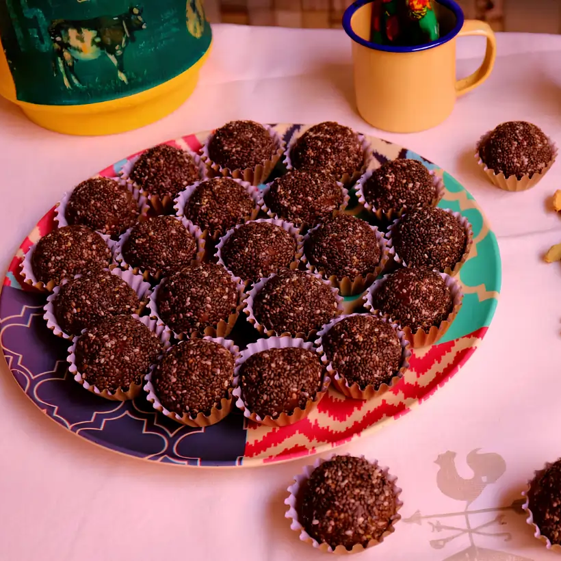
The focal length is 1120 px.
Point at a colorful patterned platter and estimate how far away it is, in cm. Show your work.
Position in the image: (232, 432)
Endpoints: (27, 395), (491, 317)
Size in the image = √((491 − 27)² + (395 − 317)²) = 471 px
Real size ≈ 18.5 cm
Distance = focal length × real size / size in the image = 1120 × 18.5 / 471 = 44.0 cm
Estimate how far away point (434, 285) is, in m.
0.461
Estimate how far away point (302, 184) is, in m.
0.506
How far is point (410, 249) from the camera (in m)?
0.485
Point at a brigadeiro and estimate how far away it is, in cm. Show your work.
Position in the image: (344, 503)
Endpoints: (289, 505), (401, 502)
Size in the image = √((401 − 289)² + (505 − 502)²) = 112 px
Real size ≈ 4.0 cm
Distance = focal length × real size / size in the image = 1120 × 4.0 / 112 = 40.0 cm
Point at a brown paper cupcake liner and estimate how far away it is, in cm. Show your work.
Position in the image: (325, 546)
Endpoints: (284, 503), (401, 516)
Size in the image = √((401 − 284)² + (516 − 503)²) = 118 px
Real size ≈ 4.3 cm
Distance = focal length × real size / size in the image = 1120 × 4.3 / 118 = 40.8 cm
